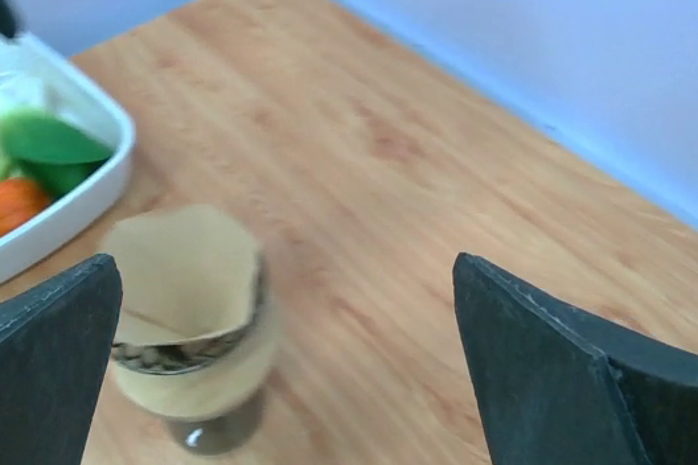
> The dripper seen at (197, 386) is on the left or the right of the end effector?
left
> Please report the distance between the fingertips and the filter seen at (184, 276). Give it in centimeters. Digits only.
25.4
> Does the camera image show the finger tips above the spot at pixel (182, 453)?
yes
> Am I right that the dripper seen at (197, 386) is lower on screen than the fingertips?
yes
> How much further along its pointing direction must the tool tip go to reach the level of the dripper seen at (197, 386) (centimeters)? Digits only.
5.5
